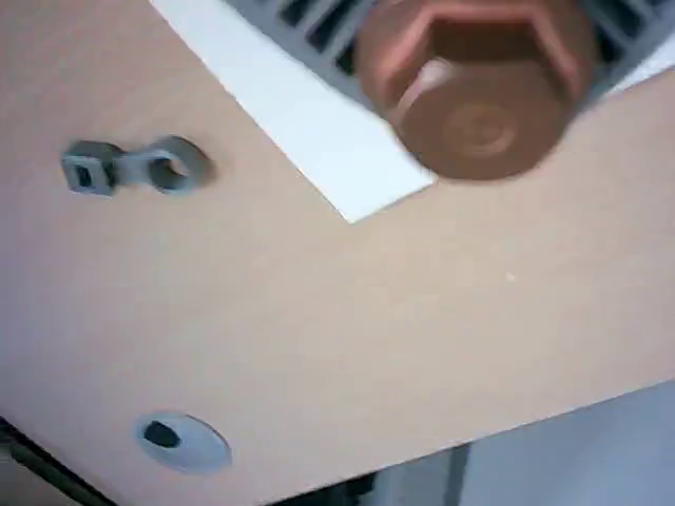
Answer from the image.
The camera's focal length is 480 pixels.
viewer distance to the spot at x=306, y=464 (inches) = 10.7
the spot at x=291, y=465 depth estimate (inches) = 10.9
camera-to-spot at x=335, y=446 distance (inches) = 10.2
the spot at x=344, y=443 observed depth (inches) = 10.1
